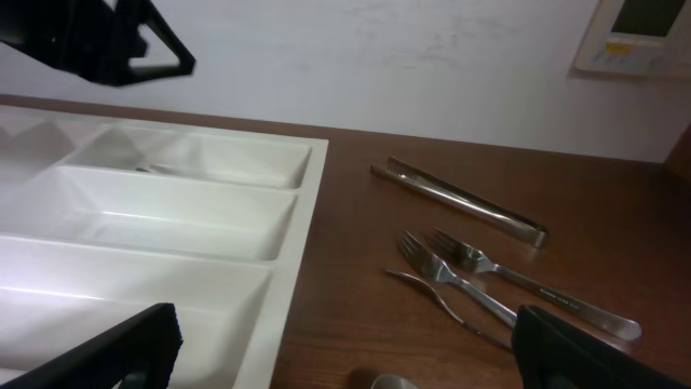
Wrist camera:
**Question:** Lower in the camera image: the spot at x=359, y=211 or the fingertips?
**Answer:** The fingertips are lower in the camera image.

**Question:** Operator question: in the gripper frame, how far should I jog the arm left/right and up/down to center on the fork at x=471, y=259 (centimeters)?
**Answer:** Move 12.4 cm right and 12.9 cm down.

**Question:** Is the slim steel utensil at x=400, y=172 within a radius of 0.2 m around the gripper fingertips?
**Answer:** No

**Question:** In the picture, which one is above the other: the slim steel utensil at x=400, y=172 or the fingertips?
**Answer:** In the picture, the slim steel utensil at x=400, y=172 is above the fingertips.

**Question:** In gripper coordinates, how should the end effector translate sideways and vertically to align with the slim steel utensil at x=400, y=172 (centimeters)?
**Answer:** Go 7.7 cm right and 10.4 cm down.

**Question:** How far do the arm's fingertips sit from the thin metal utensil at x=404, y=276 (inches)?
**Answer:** Estimated at 9.5 in.

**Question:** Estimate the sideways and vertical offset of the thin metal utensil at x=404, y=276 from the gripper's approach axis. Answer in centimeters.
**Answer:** It's 5.6 cm right and 13.4 cm down.

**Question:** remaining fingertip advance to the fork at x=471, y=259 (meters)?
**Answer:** 0.212 m or so.

